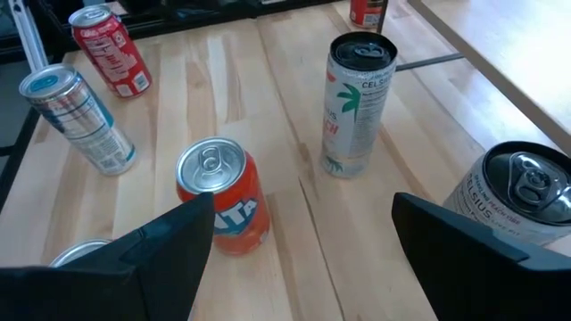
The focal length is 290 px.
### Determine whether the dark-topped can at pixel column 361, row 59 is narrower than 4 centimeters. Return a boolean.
false

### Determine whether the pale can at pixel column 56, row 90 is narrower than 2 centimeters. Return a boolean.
false

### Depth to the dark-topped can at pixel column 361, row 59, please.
23.3 centimeters

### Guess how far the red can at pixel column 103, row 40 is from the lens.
38.1 centimeters

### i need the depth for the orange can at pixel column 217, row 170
21.8 centimeters

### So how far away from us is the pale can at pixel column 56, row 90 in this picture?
27.4 centimeters

